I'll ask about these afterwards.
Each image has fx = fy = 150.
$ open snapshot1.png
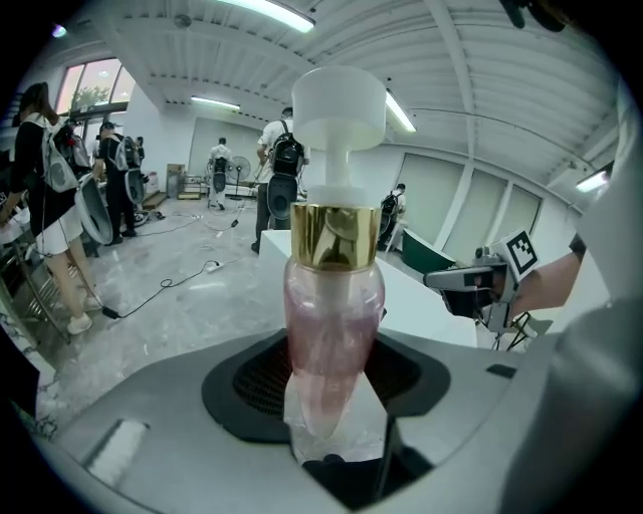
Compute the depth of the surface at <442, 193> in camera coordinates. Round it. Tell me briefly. The surface at <442, 193> sits about 2.8 m away.
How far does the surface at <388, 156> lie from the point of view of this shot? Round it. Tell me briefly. It's about 3.6 m away.
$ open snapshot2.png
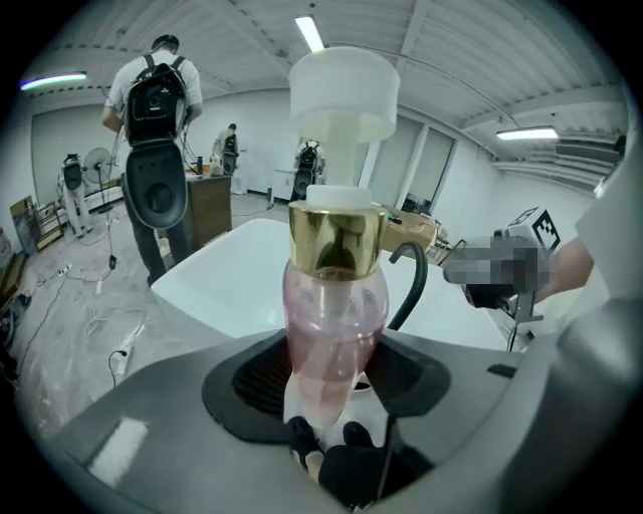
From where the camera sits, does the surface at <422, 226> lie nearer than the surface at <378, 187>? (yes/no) yes
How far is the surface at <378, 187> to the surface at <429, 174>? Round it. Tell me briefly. It comes to 1.2 m.
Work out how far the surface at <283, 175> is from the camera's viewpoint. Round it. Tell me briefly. About 2.9 m from the camera.
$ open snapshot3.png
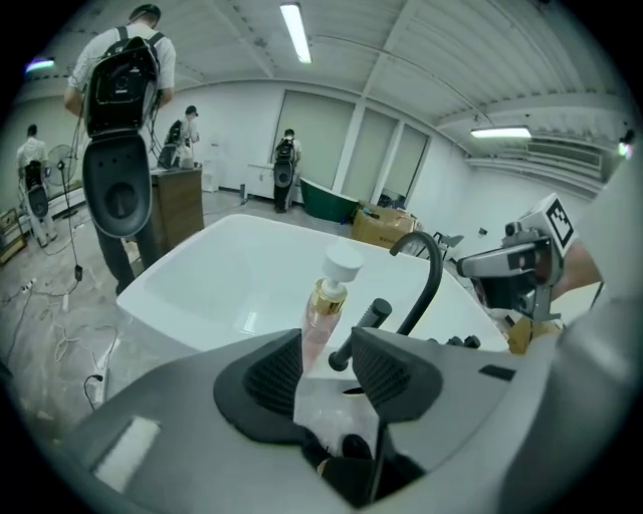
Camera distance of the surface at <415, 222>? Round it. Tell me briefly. Looks like 2.4 m.
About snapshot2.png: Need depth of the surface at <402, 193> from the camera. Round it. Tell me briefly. 3.1 m or so.
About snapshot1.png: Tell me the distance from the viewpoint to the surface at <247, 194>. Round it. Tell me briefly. 5.0 m from the camera.
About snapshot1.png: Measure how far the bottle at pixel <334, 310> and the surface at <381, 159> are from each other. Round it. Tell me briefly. ~4.9 m
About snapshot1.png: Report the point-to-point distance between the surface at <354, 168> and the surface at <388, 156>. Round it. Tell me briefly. ~1.1 m
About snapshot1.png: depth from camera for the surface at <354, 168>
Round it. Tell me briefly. Somewhere near 4.4 m.
